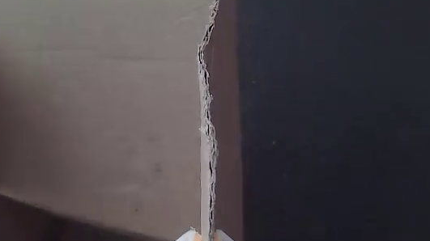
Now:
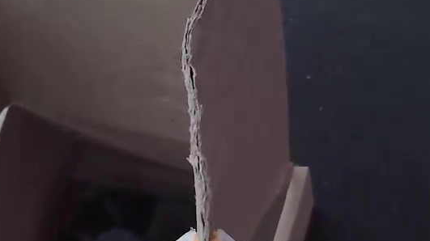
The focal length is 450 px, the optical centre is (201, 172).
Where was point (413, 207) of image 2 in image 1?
out of view
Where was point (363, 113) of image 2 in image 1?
[332, 177]
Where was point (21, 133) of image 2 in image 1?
[4, 213]
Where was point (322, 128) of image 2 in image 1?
[291, 194]
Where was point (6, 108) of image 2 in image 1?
out of view
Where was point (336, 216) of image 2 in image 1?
out of view
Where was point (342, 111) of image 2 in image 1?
[311, 176]
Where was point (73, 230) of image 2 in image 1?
out of view
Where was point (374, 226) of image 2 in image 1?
out of view
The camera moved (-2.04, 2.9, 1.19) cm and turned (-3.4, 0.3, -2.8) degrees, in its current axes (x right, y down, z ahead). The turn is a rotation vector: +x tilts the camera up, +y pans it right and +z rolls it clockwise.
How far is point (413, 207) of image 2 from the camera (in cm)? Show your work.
Same point in image 1: out of view, so can't triangulate
Depth ≈ 24.5 cm
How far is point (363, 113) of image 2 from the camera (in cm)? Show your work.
Same point in image 1: (332, 177)
Lens distortion: too large to triangulate
Depth ≈ 27.1 cm
